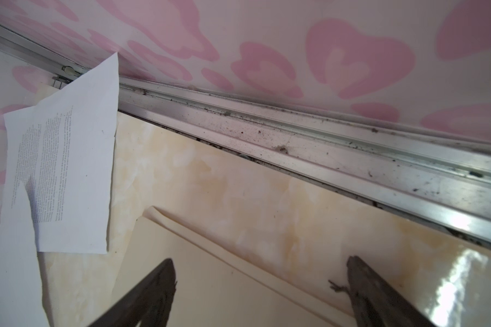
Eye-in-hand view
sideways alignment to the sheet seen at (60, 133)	27 cm to the left.
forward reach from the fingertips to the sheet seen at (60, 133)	18 cm.
